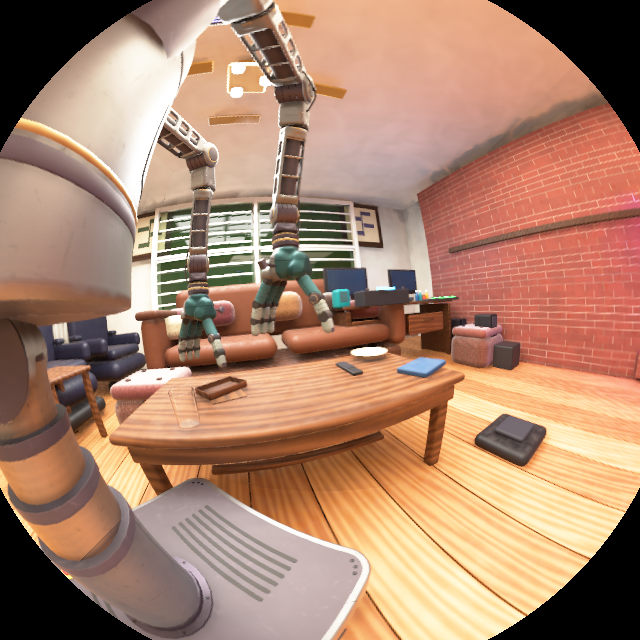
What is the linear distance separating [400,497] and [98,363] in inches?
111.95

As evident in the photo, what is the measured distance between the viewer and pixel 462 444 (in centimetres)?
80.1

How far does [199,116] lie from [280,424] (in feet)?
8.263

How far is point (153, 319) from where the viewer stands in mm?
1295

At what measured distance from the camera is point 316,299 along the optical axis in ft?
1.903

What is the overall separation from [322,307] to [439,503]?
2.697ft

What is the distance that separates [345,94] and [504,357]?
289.2cm

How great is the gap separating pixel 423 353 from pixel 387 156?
2703 millimetres

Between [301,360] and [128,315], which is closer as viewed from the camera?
[301,360]

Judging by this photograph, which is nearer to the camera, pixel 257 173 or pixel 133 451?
pixel 133 451

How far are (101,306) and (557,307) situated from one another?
104.21 inches

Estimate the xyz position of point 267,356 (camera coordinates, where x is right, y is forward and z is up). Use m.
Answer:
(-0.402, 1.619, -0.279)

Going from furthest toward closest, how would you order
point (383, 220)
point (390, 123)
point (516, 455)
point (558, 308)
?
point (383, 220) > point (390, 123) > point (558, 308) > point (516, 455)

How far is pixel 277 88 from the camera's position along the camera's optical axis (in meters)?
0.366

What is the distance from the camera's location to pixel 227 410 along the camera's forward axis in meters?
0.592

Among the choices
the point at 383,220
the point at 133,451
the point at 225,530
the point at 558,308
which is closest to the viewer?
the point at 225,530

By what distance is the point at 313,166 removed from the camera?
2.459 meters

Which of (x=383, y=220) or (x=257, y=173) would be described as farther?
(x=383, y=220)

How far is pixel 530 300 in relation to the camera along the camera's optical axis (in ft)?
4.831

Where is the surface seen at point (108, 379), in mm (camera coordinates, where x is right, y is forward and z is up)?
(-2229, 1458, -627)

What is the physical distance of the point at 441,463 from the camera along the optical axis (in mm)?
720

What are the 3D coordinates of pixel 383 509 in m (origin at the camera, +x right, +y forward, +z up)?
(0.228, 0.549, -0.680)

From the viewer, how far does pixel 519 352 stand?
1538mm
